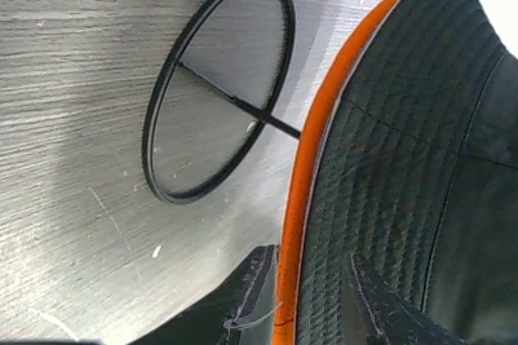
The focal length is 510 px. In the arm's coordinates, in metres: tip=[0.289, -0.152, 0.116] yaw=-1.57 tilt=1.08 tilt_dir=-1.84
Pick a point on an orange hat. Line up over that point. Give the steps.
Orange hat: pixel (292, 260)
Spot straight below the gripper: (31, 105)
Offset right in the image ≈ 0.011 m
Offset up in the image ≈ -0.053 m
Image right, in the arm's axes = (cos(yaw), sin(yaw)) = (cos(-1.57), sin(-1.57)) = (0.001, -1.000)
Image up, in the arm's axes = (-sin(yaw), cos(yaw)) = (1.000, 0.001)
Move = offset right × image right + offset up × image up = 0.011 × (0.001, -1.000) + (-0.053) × (1.000, 0.001) = (-0.053, -0.011) m
Target = tip + move = (0.289, -0.152) + (-0.053, -0.011) = (0.236, -0.163) m
Length of the move = √((-0.053)² + (-0.011)²) = 0.054 m
Already lined up (within 0.02 m)? 0.054 ≥ 0.02, so no
